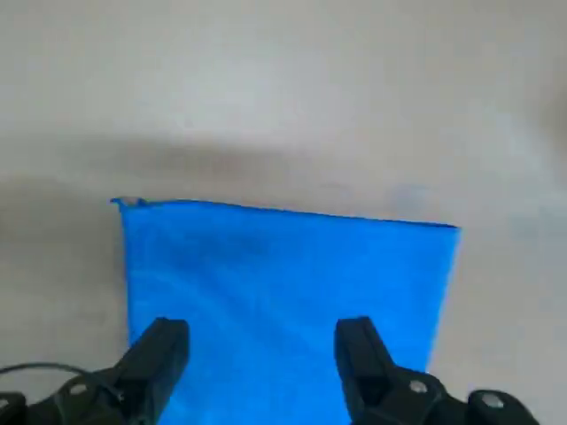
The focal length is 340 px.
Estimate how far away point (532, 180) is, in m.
0.42
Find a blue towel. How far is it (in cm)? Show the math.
Pixel: (260, 281)
Edges: (128, 312), (438, 316)
Size in pixels = sqrt((438 - 128)^2 + (316 - 312)^2) = 310 px
Physical size: about 37.2 cm
Depth = focal length * physical size / size in pixels = 340 * 37.2 / 310 = 40.8 cm
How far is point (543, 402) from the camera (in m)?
0.51
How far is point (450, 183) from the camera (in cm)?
40.1
